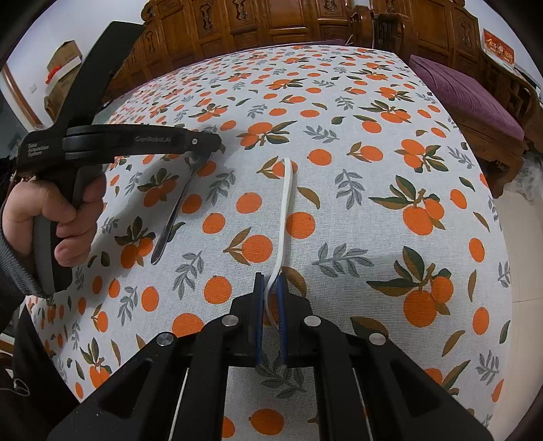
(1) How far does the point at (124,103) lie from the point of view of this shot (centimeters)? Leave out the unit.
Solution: 49.1
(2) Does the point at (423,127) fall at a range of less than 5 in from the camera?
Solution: no
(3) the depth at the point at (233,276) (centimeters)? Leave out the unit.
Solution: 13.9
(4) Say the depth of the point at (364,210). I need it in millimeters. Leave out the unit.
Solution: 143
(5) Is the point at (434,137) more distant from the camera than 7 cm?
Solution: yes
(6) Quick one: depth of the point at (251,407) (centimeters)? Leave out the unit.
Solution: 9.4
